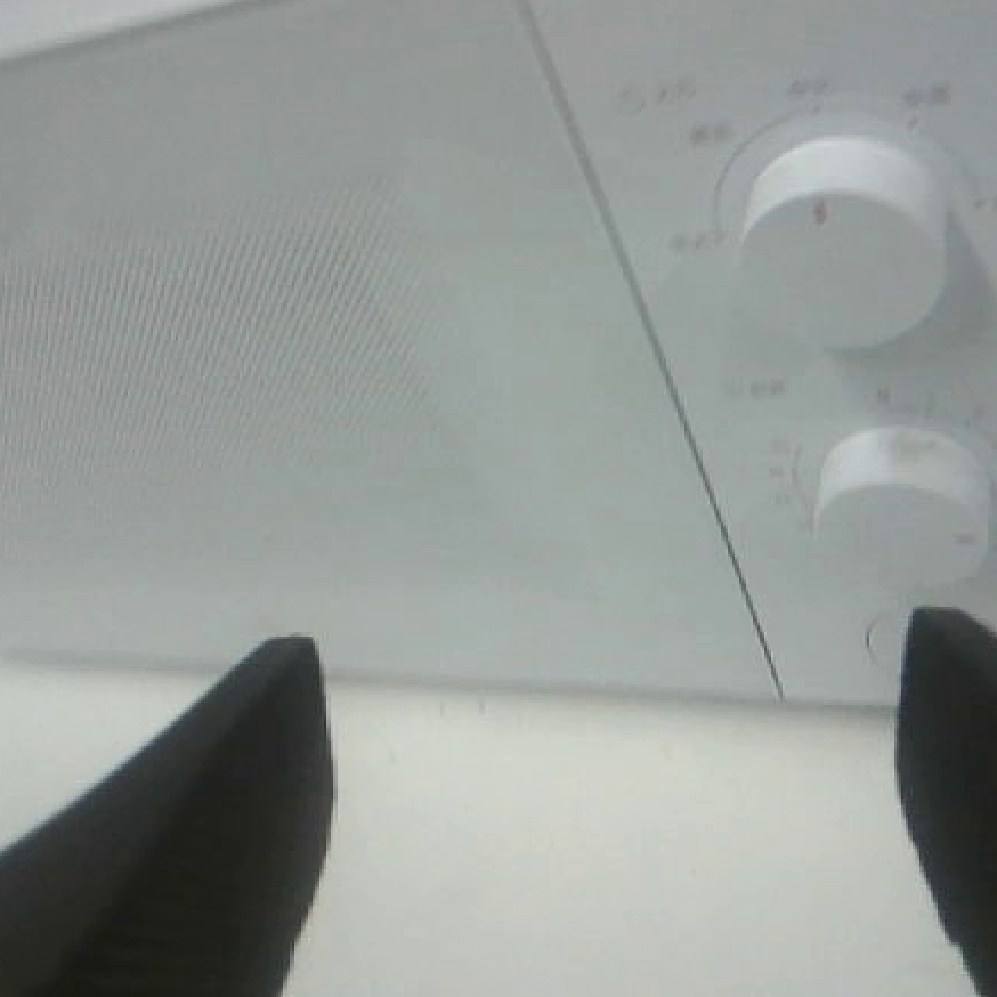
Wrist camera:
Grasp planning: width of the round button @ (843,245)?
Answer:
0.034 meters.
How far back from the lens is the microwave?
Answer:
0.233 meters.
